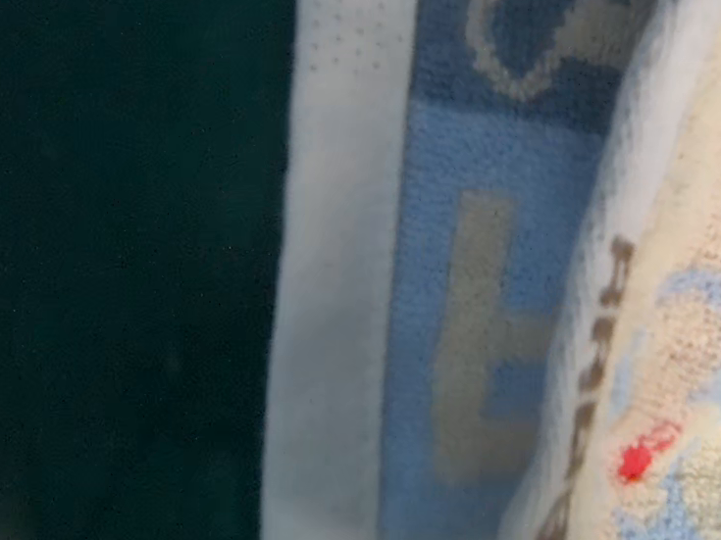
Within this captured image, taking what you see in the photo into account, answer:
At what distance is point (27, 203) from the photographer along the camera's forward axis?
0.085 m

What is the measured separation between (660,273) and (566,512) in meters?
0.031

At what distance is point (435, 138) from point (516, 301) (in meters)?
0.024

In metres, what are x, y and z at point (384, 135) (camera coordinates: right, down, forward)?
(0.003, -0.016, 0.084)

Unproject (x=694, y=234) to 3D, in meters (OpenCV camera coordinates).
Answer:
(0.046, -0.004, 0.085)

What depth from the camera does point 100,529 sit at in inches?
3.85

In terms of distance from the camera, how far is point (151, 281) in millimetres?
90

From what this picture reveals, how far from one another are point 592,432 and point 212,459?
4.9 cm

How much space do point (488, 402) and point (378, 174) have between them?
1.30 inches

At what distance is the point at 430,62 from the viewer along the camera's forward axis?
0.081 metres

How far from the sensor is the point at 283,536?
0.328ft

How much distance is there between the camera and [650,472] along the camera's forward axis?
0.096m

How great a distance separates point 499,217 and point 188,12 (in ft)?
0.144

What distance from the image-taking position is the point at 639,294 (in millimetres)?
85

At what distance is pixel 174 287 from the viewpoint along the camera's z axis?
0.297ft

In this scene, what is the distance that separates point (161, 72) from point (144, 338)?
3.0 cm

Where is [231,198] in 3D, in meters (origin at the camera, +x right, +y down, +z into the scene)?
(-0.015, -0.009, 0.088)

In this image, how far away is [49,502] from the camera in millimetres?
96
